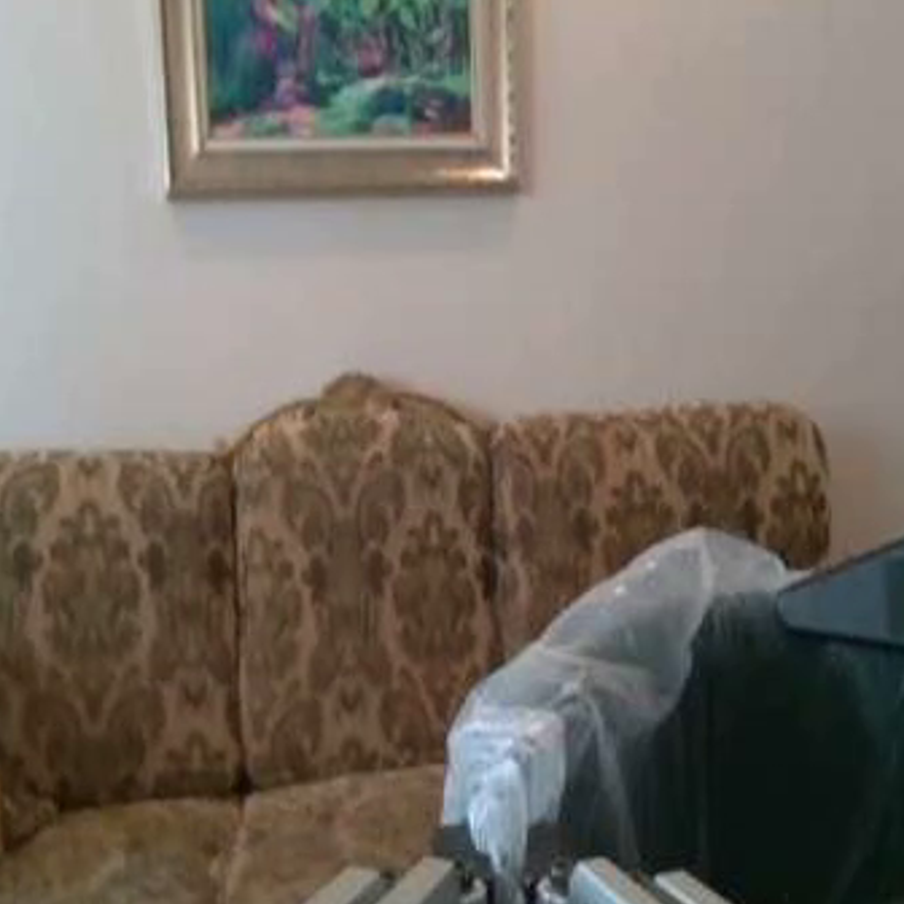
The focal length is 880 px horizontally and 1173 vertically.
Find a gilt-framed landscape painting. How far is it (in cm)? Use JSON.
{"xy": [340, 36], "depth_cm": 199.8}
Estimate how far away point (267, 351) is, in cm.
202.1
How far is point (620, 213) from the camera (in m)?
2.150
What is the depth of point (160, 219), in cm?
196.4
